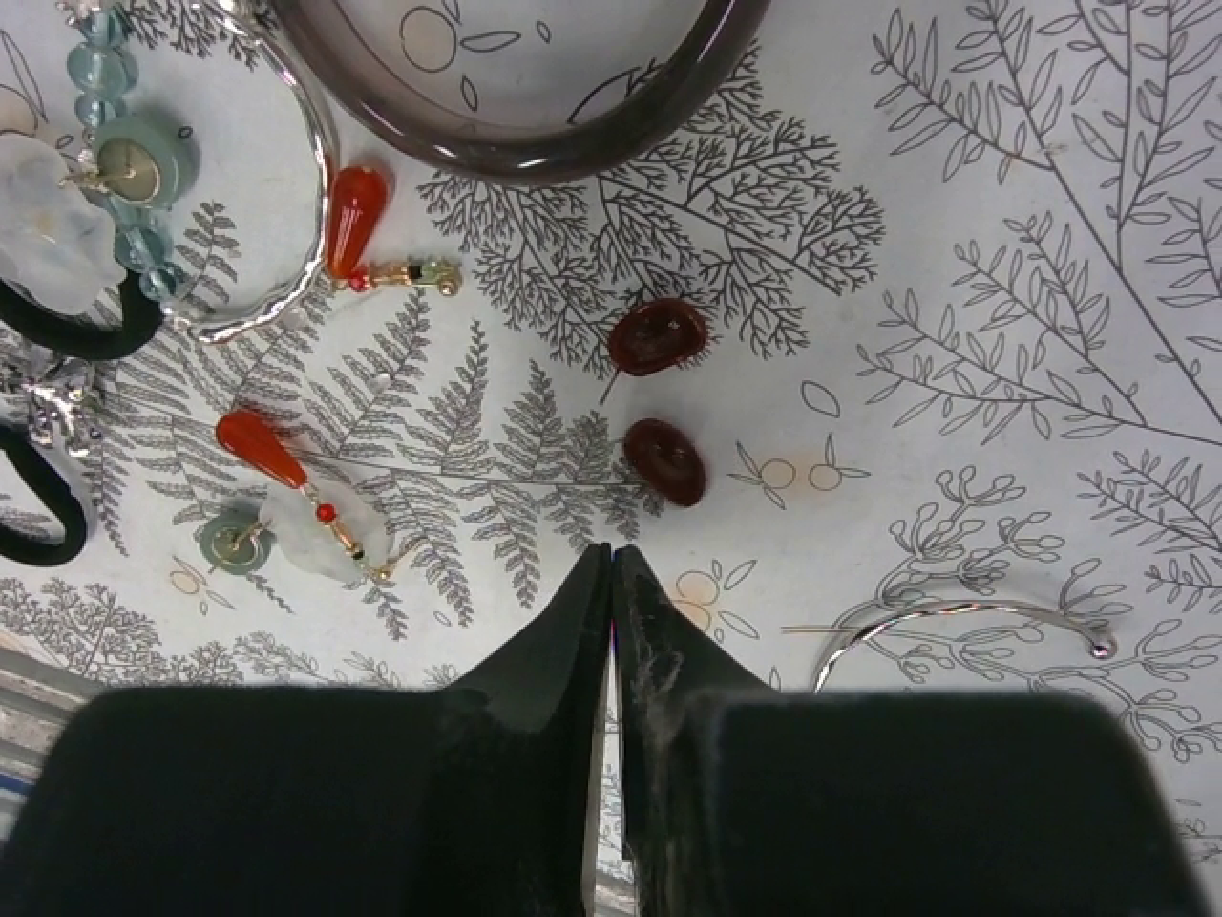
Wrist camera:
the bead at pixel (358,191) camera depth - 4.8 in.
